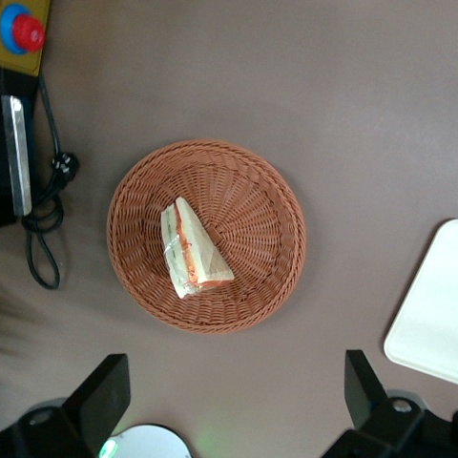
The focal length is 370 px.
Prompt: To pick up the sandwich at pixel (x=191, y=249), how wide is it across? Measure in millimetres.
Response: 75 mm

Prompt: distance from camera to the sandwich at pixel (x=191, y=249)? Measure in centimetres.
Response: 50.3 cm

